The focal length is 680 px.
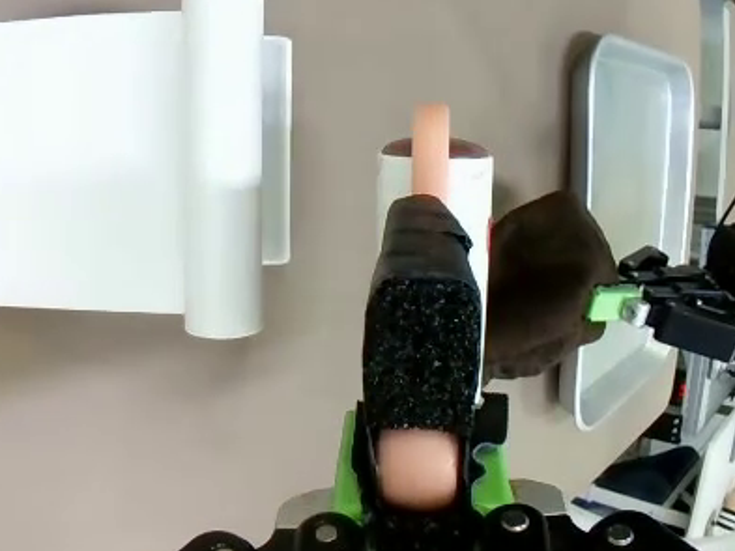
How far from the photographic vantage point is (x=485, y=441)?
0.440ft

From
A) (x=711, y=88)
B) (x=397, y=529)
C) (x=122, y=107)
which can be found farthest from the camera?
(x=711, y=88)

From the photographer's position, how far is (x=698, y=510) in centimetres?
185.2

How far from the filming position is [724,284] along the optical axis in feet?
1.458

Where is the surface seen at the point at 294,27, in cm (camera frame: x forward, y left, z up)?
(31.6, 3.6, 12.1)

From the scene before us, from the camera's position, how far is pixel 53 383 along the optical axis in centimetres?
25.7

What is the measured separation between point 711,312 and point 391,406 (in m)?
0.383

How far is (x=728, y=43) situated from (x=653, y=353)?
141.1 cm

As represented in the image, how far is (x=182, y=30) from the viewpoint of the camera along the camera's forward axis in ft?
0.648

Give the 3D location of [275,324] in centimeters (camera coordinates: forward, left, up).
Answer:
(34.1, 4.6, -2.5)

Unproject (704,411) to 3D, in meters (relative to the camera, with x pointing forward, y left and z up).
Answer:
(1.870, -1.021, -0.427)

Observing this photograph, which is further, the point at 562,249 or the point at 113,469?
the point at 562,249

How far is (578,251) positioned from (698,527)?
6.433 ft

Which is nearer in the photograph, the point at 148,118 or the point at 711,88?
the point at 148,118

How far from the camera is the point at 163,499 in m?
0.307

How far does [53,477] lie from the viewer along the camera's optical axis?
0.858ft

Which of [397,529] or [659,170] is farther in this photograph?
[659,170]

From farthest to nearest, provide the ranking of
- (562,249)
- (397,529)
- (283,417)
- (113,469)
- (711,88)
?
(711,88), (562,249), (283,417), (113,469), (397,529)

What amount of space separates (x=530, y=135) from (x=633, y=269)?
0.417ft

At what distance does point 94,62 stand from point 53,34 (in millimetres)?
20

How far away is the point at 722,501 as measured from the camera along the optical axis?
2.128m

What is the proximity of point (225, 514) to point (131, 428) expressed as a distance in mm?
82

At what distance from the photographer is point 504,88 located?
1.514 feet
